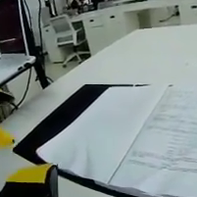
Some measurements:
**Question:** Which is further off, the spot at pixel (65, 187) or the spot at pixel (15, 122)?
A) the spot at pixel (65, 187) B) the spot at pixel (15, 122)
**Answer:** B) the spot at pixel (15, 122)

**Question:** Has the folder at (159, 134) got more than 30 inches of space between it and the camera?
A) No B) Yes
**Answer:** A) No

**Question:** What's nearer the camera in this picture, the spot at pixel (141, 185) or the spot at pixel (67, 61)?
A) the spot at pixel (141, 185) B) the spot at pixel (67, 61)
**Answer:** A) the spot at pixel (141, 185)

